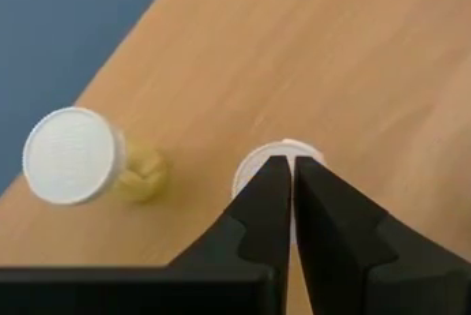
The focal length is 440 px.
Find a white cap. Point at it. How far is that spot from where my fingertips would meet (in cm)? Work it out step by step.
Where the fingertips would meet: at (292, 175), depth ≈ 11.0 cm
White cap: at (74, 146), depth ≈ 11.8 cm
Forward = object depth - fingertip depth = 11.8 - 11.0 = 0.8 cm
Right of the fingertips ≈ -5.8 cm
Down from the fingertips ≈ -0.6 cm
Distance = √(forward² + right² + down²) = √(0.8² + (-5.8)² + (-0.6)²) = 5.9 cm
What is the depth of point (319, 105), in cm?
17.7
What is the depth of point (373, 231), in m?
0.067
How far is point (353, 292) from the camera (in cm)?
6.2
